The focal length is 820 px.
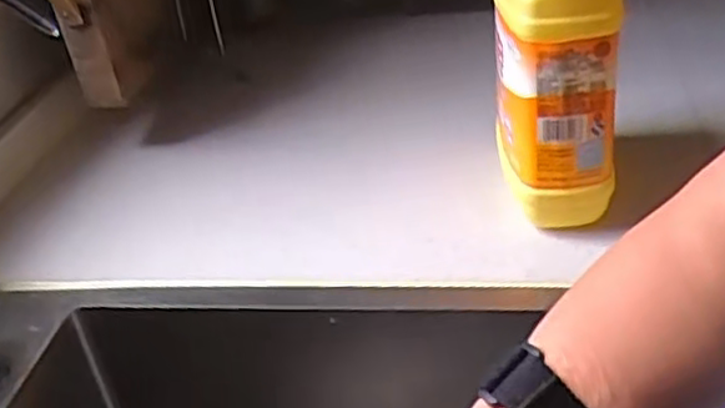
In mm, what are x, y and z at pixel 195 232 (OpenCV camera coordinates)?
(-191, 33, 942)

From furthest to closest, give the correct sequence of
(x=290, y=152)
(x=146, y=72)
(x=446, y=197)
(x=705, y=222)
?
(x=446, y=197) > (x=290, y=152) > (x=146, y=72) > (x=705, y=222)

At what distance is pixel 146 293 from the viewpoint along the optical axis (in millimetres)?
590

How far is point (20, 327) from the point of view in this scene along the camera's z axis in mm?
570

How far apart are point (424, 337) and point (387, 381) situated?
0.196ft

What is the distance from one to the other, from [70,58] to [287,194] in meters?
0.316

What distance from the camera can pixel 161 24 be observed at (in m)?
0.807

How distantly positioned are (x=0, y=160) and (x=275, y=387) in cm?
37.4

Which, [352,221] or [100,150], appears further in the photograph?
[352,221]

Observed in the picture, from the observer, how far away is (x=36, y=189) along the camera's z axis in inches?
34.12

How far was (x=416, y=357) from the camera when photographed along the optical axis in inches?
28.04

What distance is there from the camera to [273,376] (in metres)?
0.712

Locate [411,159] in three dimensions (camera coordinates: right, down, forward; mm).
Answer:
(59, -54, 990)

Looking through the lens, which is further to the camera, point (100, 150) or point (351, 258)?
point (351, 258)

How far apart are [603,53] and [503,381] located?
283 mm

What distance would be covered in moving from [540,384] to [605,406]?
0.077 feet

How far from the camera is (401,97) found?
98.5 cm

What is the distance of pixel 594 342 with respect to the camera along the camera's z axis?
0.980ft

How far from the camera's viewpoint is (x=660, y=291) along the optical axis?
0.298 metres

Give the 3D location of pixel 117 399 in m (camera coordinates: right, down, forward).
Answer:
(-0.189, 0.151, 0.638)

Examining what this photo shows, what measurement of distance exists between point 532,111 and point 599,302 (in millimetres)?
251

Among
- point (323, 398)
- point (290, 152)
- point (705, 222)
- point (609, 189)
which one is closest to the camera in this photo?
point (705, 222)

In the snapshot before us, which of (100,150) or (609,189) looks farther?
(100,150)
